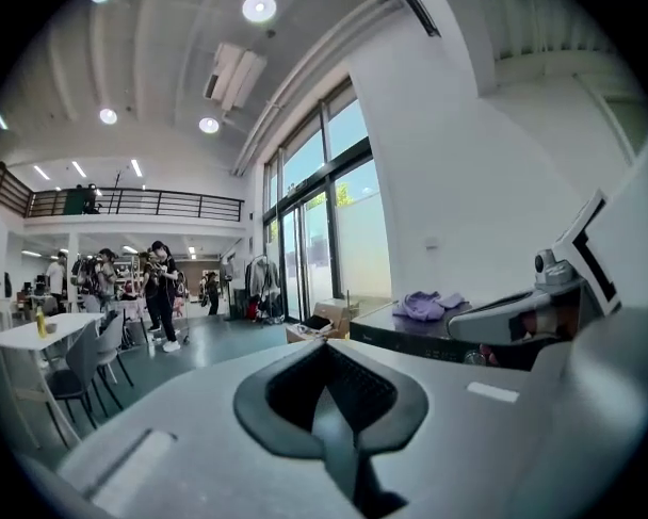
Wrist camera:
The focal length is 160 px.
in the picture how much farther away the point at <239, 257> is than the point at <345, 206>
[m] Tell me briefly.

The extra depth of the point at <239, 257> over the point at <345, 206> is 2.72m.

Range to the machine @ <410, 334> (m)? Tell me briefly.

Seen from the camera, the machine @ <410, 334> lies at a depth of 0.46m.

